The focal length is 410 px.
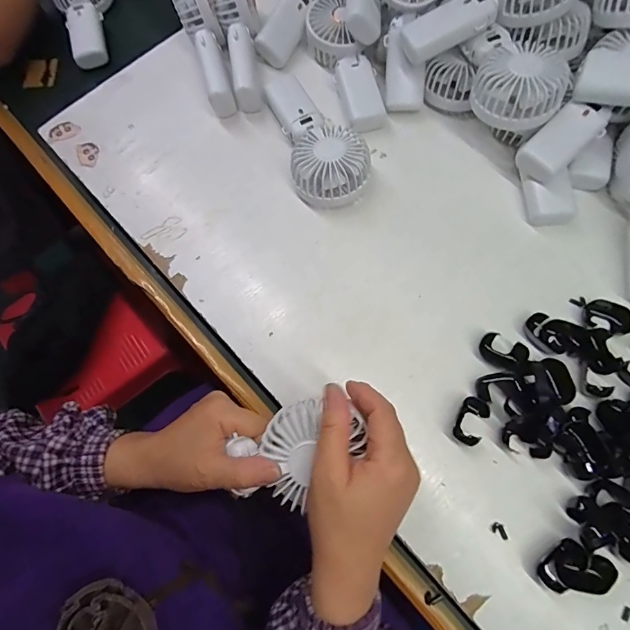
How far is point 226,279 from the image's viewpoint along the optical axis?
0.44m

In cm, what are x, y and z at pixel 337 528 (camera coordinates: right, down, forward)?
(1.4, 13.3, 25.6)

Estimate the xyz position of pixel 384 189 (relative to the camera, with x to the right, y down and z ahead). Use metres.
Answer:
(0.080, -0.144, 0.471)

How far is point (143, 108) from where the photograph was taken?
0.53 metres

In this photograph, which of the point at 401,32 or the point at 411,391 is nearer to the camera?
the point at 411,391

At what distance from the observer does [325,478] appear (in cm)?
26.4

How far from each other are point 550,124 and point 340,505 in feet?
1.36

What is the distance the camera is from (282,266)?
447 millimetres

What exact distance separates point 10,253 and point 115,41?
0.51 meters

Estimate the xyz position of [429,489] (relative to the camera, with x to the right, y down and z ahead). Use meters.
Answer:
(0.103, 0.156, 0.368)

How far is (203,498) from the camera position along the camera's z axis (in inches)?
16.75

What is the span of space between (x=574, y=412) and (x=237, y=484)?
11.77 inches

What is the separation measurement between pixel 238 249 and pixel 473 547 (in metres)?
0.37

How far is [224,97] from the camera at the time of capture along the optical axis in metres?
0.49

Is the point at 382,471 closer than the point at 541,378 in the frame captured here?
Yes

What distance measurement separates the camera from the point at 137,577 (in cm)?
28.2

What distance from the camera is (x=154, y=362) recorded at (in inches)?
29.29

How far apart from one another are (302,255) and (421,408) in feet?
0.66

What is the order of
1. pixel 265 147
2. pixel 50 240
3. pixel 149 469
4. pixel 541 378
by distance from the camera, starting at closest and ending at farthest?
pixel 149 469 < pixel 541 378 < pixel 265 147 < pixel 50 240

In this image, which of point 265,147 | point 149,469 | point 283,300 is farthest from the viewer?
point 265,147

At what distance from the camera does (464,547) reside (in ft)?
1.16

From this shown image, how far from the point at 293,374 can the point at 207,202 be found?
0.764ft

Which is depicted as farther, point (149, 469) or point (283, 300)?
point (283, 300)
